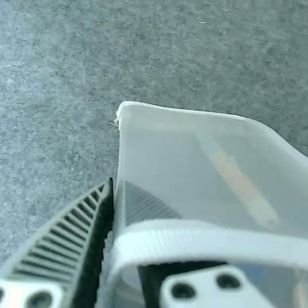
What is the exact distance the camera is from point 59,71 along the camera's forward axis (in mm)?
263

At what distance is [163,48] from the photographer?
10.80 inches

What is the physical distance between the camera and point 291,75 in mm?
278

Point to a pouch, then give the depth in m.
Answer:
(196, 180), 0.230 m

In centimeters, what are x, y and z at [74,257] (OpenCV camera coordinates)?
(-2.4, 3.2, 8.8)

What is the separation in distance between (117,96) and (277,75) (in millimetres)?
151

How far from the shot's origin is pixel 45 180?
0.24 meters

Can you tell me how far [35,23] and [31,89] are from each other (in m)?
0.07

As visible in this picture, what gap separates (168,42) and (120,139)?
0.11 m

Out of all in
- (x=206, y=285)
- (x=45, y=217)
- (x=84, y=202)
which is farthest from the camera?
(x=45, y=217)

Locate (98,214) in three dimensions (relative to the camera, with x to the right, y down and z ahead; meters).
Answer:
(-0.022, 0.023, 0.111)

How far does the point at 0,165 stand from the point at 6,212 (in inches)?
1.60

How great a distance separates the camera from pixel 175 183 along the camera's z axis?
8.79 inches

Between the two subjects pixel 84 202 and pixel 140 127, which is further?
pixel 140 127

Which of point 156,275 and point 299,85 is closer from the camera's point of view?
point 156,275

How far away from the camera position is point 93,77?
0.26 m

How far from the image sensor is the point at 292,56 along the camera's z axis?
28.2 centimetres

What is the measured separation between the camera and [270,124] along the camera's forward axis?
267 millimetres
